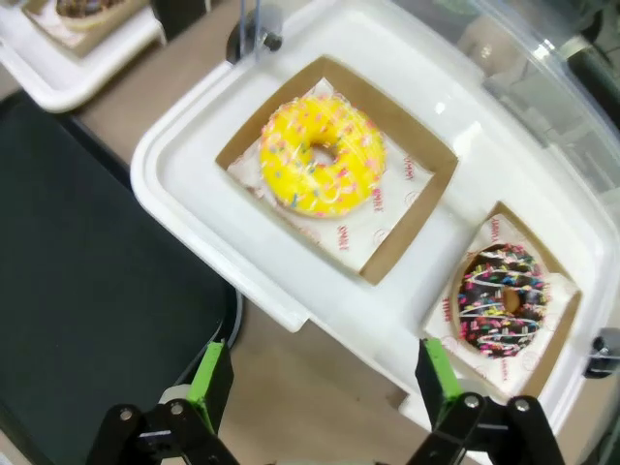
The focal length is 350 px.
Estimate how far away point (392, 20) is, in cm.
30.7
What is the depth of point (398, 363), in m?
0.252
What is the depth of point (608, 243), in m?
0.306
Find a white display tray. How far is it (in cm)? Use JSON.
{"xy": [378, 39], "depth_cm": 30.6}
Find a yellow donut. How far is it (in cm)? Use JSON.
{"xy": [317, 189], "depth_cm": 23.4}
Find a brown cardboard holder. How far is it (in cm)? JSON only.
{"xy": [390, 118], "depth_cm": 26.6}
